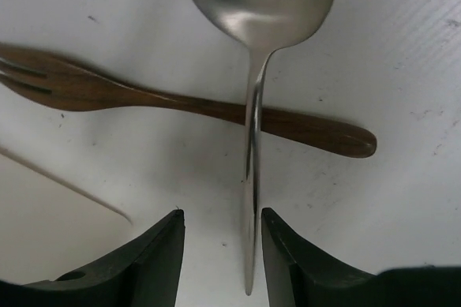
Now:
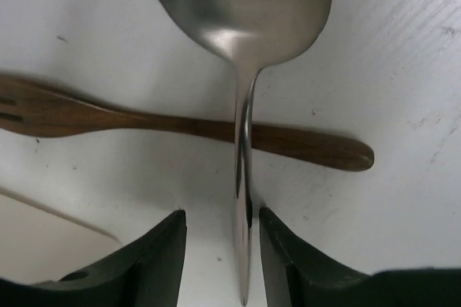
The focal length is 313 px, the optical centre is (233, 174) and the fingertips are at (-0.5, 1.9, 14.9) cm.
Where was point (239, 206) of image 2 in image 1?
[248, 189]
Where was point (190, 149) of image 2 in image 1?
[203, 130]
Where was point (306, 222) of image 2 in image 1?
[310, 210]
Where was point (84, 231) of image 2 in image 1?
[97, 208]
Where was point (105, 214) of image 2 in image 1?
[118, 192]
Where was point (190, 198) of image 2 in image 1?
[200, 180]
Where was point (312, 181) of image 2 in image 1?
[318, 167]
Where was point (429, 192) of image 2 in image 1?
[431, 186]
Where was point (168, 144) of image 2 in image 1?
[182, 124]
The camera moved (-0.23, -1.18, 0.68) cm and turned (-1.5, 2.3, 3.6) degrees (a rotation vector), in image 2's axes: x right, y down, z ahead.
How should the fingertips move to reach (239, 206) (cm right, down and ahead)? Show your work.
In image 1: (248, 189)
Lens distortion: small
Corrected for the turn = (248, 189) rotated by (1.5, -2.3, -3.6) degrees = (236, 180)
Shift in y = 180 − 206 = -26 px
Pixels from centre = 180 − 174 = 6 px
Depth = (focal length × move down − pixels from centre × move ahead) ÷ shift = (313 × (-1.18) − 6 × 0.68) ÷ (-26) = (-369.34 − 4.08) ÷ (-26) = -373.42 ÷ (-26) = 14.4 cm
Right of the camera = (x − centre x) × depth ÷ focal length = (239 − 233) × 14.4 ÷ 313 = 0.3 cm
Down from the camera = (y − centre y) × depth ÷ focal length = (206 − 174) × 14.4 ÷ 313 = 1.5 cm
Offset = (right, down, depth) − fingertips = (0.3, 1.5, 14.4) − (-0.5, 1.9, 14.9) = (0.8, -0.4, -0.5) cm
Would closing now pinch that exact spot? yes
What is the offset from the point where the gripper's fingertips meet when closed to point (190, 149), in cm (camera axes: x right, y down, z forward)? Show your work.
In image 1: (203, 130)
Lens distortion: small
Corrected for the turn = (203, 130) rotated by (1.5, -2.3, -3.6) degrees = (187, 124)
Shift in y = 124 − 149 = -25 px
Pixels from centre = 124 − 174 = -50 px
Depth = (focal length × move down − pixels from centre × move ahead) ÷ shift = (313 × (-1.18) − (-50) × 0.68) ÷ (-25) = (-369.34 − (-34)) ÷ (-25) = -335.34 ÷ (-25) = 13.4 cm
Right of the camera = (x − centre x) × depth ÷ focal length = (190 − 233) × 13.4 ÷ 313 = -1.8 cm
Down from the camera = (y − centre y) × depth ÷ focal length = (149 − 174) × 13.4 ÷ 313 = -1.1 cm
Offset = (right, down, depth) − fingertips = (-1.8, -1.1, 13.4) − (-0.5, 1.9, 14.9) = (-1.3, -3.0, -1.5) cm
Would closing now pinch that exact spot? no
